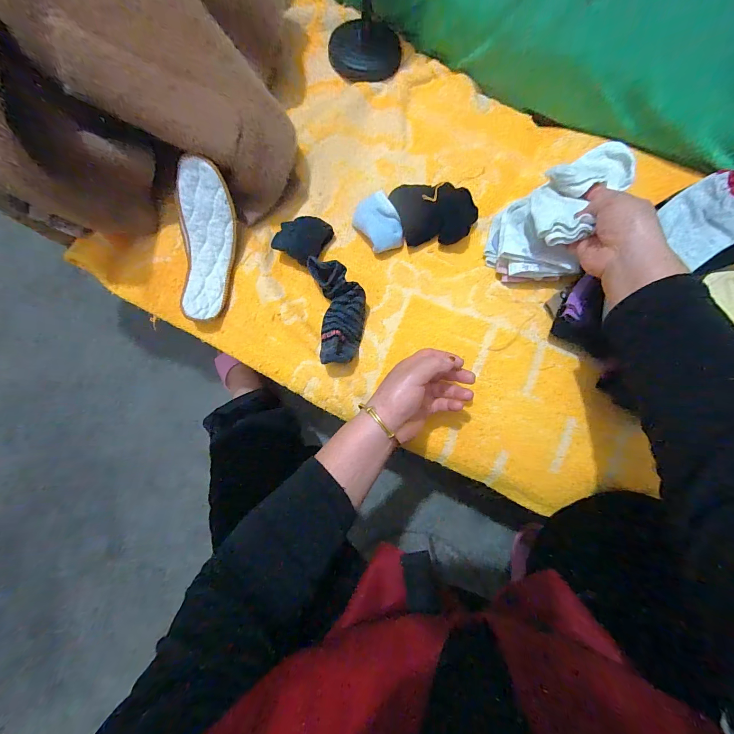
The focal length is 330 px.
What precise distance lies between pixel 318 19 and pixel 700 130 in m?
0.562

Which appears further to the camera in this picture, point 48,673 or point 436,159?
point 48,673

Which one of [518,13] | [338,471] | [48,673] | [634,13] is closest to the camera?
[338,471]

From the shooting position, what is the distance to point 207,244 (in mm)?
458

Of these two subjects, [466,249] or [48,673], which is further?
[48,673]

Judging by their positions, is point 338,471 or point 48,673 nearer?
point 338,471

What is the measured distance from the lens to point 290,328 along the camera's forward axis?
46.2 centimetres

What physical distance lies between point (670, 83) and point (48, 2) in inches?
26.65

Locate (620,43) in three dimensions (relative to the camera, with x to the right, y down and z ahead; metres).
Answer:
(0.323, -0.411, 0.423)

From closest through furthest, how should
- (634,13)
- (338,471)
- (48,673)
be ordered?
(338,471) → (634,13) → (48,673)

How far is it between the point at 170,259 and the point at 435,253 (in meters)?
0.374

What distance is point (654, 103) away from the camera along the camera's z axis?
0.437 meters

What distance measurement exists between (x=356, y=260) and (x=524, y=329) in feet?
0.837

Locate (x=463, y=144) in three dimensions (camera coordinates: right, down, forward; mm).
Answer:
(142, -330, 492)

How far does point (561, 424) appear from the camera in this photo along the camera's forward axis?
435 millimetres

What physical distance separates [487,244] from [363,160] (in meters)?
0.223

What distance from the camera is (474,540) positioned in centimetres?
74.1

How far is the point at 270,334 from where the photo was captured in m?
0.472

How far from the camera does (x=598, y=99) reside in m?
0.472

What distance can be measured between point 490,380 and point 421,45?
1.716 feet

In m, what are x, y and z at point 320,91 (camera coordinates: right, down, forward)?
(-0.070, -0.415, 0.500)

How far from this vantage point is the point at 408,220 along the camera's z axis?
469mm

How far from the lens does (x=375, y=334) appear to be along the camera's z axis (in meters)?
0.463
